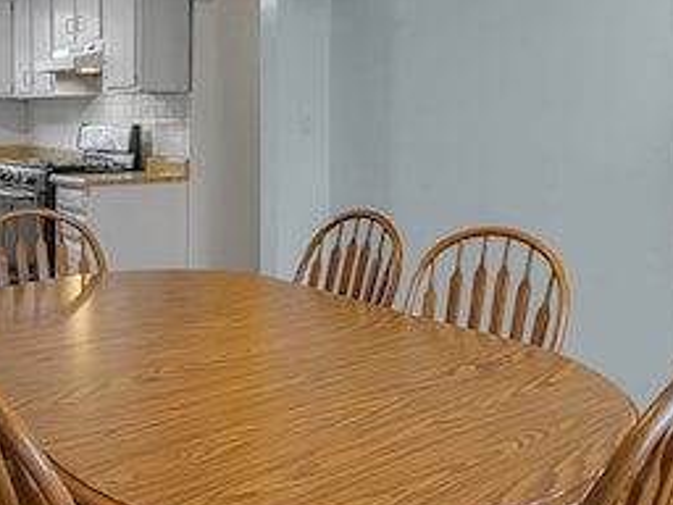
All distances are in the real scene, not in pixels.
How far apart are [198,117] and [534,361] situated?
340 centimetres

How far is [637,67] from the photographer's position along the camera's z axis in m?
2.67

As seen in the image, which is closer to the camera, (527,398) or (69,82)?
(527,398)

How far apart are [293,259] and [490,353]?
2271mm

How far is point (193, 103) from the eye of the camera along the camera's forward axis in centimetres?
458

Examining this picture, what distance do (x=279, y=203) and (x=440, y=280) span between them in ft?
2.74

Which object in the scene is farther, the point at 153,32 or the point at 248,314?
the point at 153,32

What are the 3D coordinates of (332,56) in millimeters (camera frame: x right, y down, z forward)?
(-21, -973, 3794)

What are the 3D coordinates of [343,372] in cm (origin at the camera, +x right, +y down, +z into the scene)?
(1, 21, 151)

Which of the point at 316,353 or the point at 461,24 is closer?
the point at 316,353

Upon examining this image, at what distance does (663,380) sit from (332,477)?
2.02m

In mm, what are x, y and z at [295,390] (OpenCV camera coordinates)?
(-72, 229, 1415)

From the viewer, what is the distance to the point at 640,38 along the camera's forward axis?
265 cm

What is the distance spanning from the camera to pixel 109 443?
3.88ft

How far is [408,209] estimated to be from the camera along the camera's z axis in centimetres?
351

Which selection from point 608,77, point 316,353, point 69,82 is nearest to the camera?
point 316,353

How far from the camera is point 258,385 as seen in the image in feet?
4.72

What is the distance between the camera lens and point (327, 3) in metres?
3.74

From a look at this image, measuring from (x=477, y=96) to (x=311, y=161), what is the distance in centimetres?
99

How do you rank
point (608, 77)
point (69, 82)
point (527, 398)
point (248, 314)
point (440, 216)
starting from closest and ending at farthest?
1. point (527, 398)
2. point (248, 314)
3. point (608, 77)
4. point (440, 216)
5. point (69, 82)

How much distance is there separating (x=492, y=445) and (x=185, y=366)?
62 cm

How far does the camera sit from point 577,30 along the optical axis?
281cm

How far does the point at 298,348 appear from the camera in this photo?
1.66m
